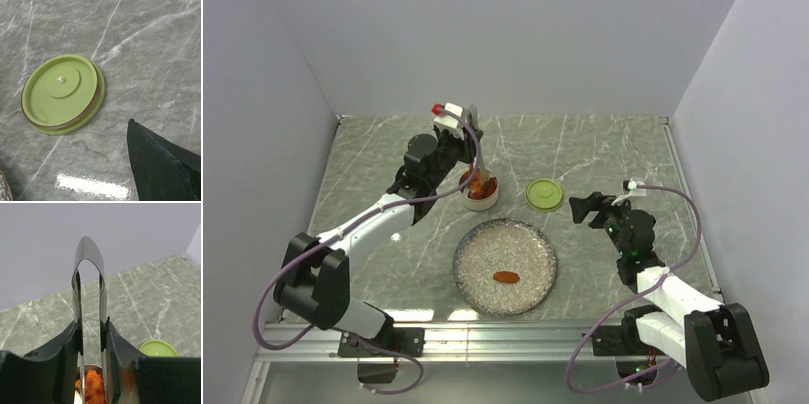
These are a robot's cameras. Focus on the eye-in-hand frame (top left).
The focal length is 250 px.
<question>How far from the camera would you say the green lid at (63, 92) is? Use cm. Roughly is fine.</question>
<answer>31 centimetres</answer>
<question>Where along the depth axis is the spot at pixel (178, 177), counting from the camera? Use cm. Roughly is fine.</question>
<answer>8 centimetres</answer>
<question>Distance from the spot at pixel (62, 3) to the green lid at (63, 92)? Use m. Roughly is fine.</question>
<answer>0.19 metres</answer>
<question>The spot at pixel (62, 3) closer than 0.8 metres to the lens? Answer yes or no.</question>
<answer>yes</answer>
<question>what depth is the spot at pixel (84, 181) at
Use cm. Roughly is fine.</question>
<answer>26 centimetres</answer>
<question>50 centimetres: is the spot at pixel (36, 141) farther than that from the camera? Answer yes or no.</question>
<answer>no</answer>
